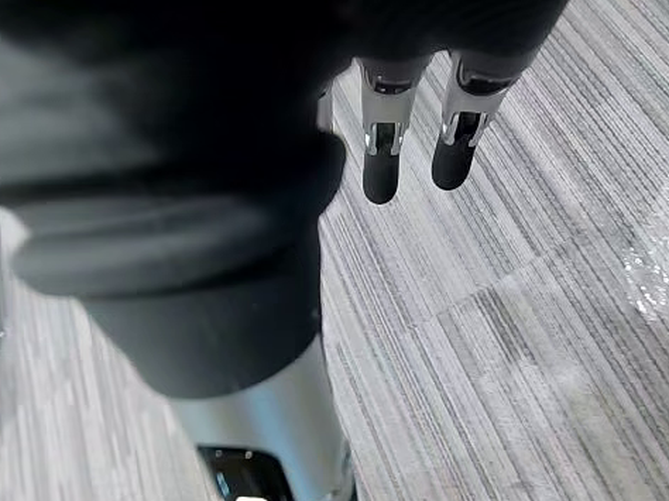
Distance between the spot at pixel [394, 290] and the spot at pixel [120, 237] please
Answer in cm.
About 60.7 cm apart.
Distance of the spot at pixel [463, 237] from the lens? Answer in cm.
60.4 cm.
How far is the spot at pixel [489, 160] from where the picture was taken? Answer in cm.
About 60.6 cm.
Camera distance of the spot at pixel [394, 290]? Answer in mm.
The depth is 654 mm.
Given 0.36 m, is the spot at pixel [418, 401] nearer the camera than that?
no
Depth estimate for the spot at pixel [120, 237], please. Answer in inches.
About 2.5 in.
